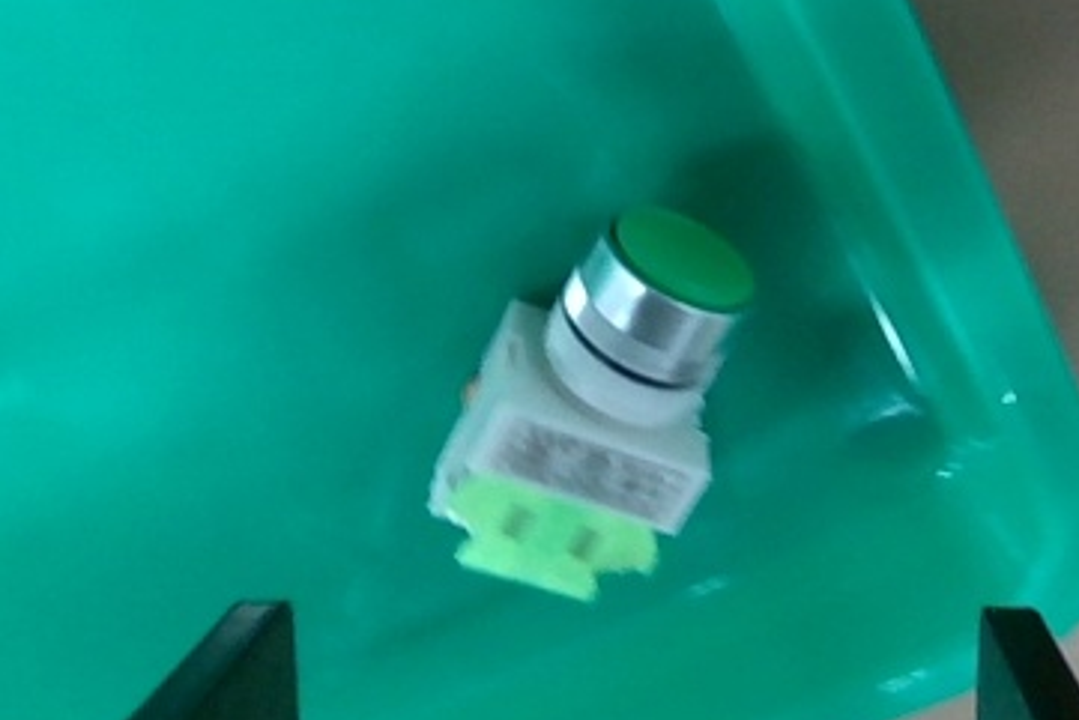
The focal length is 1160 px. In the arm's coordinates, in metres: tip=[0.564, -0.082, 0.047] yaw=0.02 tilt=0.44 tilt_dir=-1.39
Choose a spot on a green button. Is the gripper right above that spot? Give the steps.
Green button: pixel (602, 392)
Where the gripper would land: (637, 497)
Gap right in the picture ≈ -0.005 m
Gap up in the picture ≈ 0.020 m
Picture right, in the arm's axes = (cos(yaw), sin(yaw)) = (cos(0.02), sin(0.02)) = (1.000, 0.020)
Picture up, in the arm's axes = (-sin(yaw), cos(yaw)) = (-0.020, 1.000)
Move = gap right × picture right + gap up × picture up = -0.005 × (1.000, 0.020) + 0.020 × (-0.020, 1.000) = (-0.005, 0.020) m
Target = tip + move = (0.564, -0.082) + (-0.005, 0.020) = (0.559, -0.062) m
Length of the move = √((-0.005)² + 0.020²) = 0.021 m
Lined up (within 0.02 m)? 0.021 ≥ 0.02, so no
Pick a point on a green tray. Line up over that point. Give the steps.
Green tray: pixel (109, 64)
Where the gripper would land: (637, 497)
Gap right in the picture ≈ -0.078 m
Gap up in the picture ≈ 0.067 m
Picture right, in the arm's axes = (cos(yaw), sin(yaw)) = (cos(0.02), sin(0.02)) = (1.000, 0.020)
Picture up, in the arm's axes = (-sin(yaw), cos(yaw)) = (-0.020, 1.000)
Move = gap right × picture right + gap up × picture up = -0.078 × (1.000, 0.020) + 0.067 × (-0.020, 1.000) = (-0.079, 0.065) m
Target = tip + move = (0.564, -0.082) + (-0.079, 0.065) = (0.485, -0.017) m
Length of the move = √((-0.079)² + 0.065²) = 0.102 m
Lined up before the move (within 0.02 m)? 0.102 ≥ 0.02, so no
